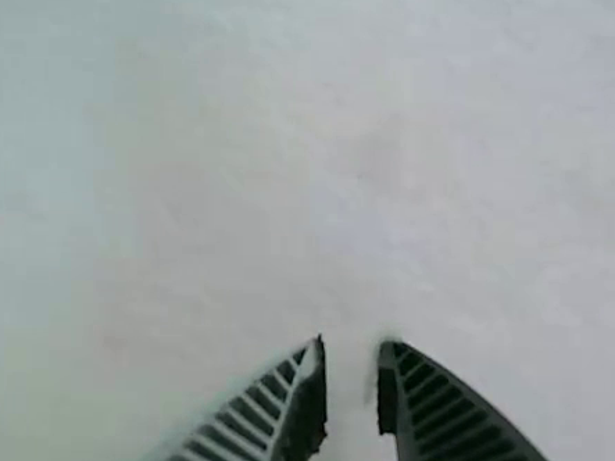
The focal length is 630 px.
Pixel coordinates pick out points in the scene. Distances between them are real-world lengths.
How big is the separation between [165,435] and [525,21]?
0.145 m

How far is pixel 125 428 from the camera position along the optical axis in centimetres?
17.2

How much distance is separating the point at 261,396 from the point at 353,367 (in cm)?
5.1

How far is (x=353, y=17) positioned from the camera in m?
0.180

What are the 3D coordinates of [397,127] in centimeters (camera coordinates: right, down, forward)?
(2.4, -2.8, 16.8)

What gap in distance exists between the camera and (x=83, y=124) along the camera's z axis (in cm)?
20.1

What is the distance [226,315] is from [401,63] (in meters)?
0.084

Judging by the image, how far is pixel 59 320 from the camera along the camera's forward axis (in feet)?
0.615

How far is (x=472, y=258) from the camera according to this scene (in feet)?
0.503

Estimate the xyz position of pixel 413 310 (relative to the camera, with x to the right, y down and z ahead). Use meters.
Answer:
(0.026, 0.020, 0.155)

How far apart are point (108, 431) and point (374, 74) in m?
0.121

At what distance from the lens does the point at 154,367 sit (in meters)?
0.174

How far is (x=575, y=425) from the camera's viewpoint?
13.7cm

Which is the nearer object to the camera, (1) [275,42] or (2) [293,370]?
(2) [293,370]

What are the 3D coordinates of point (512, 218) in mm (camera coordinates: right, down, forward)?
(51, -3, 153)

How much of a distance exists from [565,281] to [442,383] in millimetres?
53

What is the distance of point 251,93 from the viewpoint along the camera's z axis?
185 millimetres

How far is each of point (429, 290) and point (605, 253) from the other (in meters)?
0.043

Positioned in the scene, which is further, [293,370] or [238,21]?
[238,21]

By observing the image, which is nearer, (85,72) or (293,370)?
(293,370)

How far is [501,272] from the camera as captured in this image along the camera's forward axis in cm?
15.0
